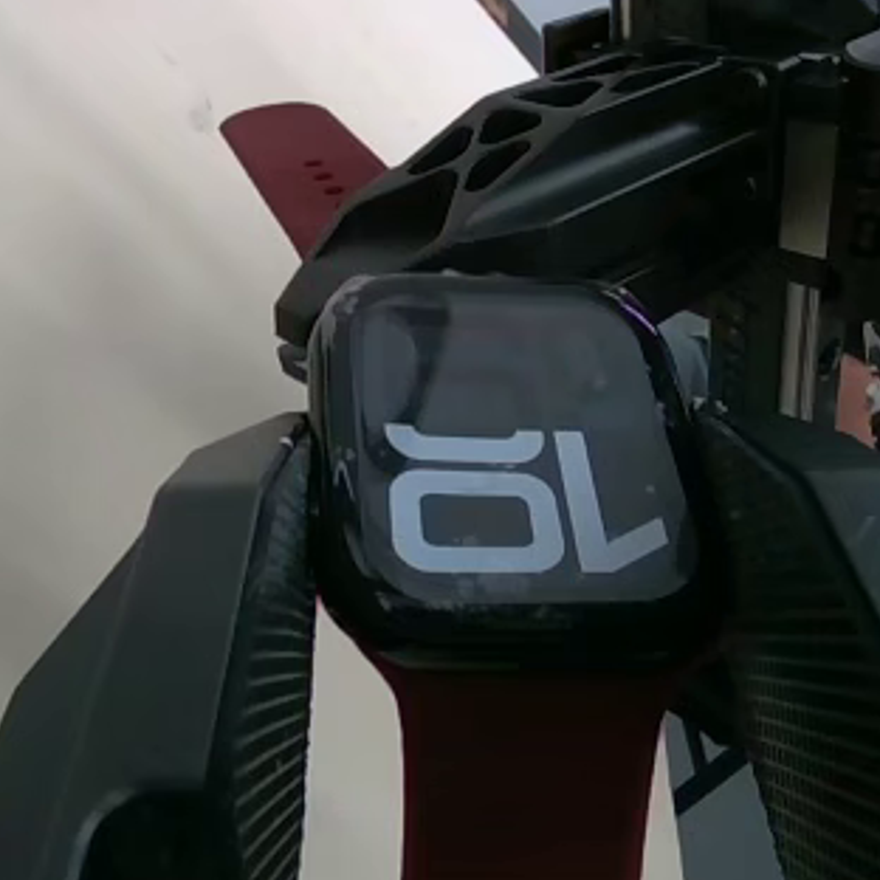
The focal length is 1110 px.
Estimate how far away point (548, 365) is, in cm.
9.8
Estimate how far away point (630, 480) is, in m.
0.092
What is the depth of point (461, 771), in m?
0.089
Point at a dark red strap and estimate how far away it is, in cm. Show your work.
Position in the image: (526, 765)
Endpoints: (404, 839), (641, 839)
Size in the image = 641 − 404 = 237 px
Real size ≈ 2.0 cm
Depth = focal length × real size / size in the image = 1110 × 2.0 / 237 = 9.4 cm
